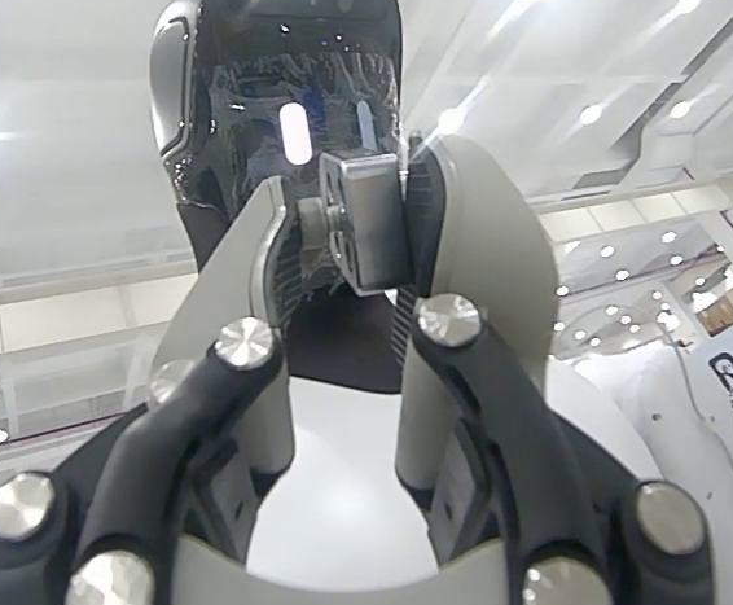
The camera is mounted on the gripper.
Work out how far the surface at [657, 38] is from the camera's viewpoint.
A. 2.32 m B. 5.01 m
=> B
Work out how far the surface at [672, 272] is from the camera's viewpoint.
A. 3.34 m B. 6.89 m
=> B
Work out how far the surface at [395, 410] is from the camera's viewpoint.
A. 0.33 m B. 0.23 m
=> A
Work out how far the surface at [637, 406] is from the camera's viewpoint.
A. 0.27 m B. 0.48 m
=> B
Work out how far the surface at [646, 299] is from the camera's viewpoint.
A. 1.45 m B. 6.93 m C. 3.17 m
=> B
Work out how far the surface at [636, 504] is from the camera's viewpoint.
A. 0.15 m B. 0.08 m
=> B
What is the depth value of the surface at [433, 36]?
A. 8.77 m B. 4.14 m
=> B
